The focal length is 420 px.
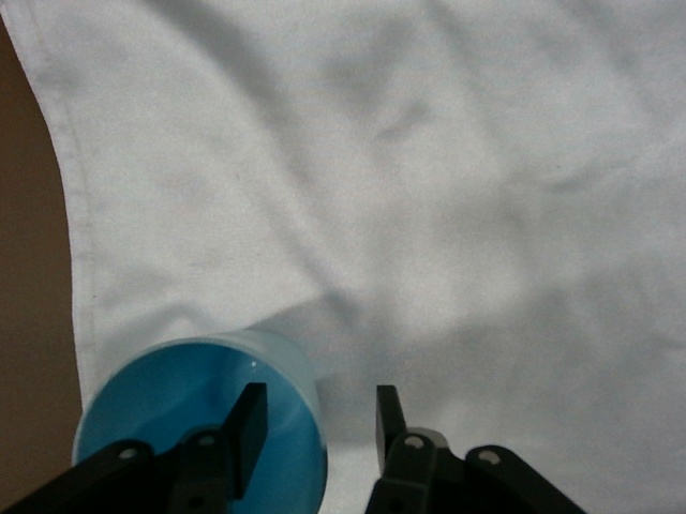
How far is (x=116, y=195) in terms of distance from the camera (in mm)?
207

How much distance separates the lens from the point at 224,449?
0.113 m

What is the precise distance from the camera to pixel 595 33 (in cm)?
20.7

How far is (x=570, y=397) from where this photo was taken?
202mm

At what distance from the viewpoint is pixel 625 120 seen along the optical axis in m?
0.207

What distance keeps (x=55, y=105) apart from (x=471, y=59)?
0.207 meters

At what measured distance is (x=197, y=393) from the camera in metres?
0.185

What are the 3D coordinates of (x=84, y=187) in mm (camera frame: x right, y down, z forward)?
(-132, -37, 208)

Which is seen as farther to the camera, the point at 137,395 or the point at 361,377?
the point at 361,377

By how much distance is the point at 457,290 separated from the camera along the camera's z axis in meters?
0.205

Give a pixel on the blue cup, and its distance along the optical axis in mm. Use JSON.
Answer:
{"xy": [161, 396], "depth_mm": 161}

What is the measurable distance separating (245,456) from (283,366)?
3.4cm

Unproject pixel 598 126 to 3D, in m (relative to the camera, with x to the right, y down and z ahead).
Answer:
(0.127, -0.068, 0.207)

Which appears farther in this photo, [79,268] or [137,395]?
[79,268]

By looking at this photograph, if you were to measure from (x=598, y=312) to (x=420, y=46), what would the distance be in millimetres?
159

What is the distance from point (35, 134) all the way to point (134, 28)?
75 millimetres

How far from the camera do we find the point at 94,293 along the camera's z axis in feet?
0.682

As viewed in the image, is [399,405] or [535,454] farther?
[535,454]
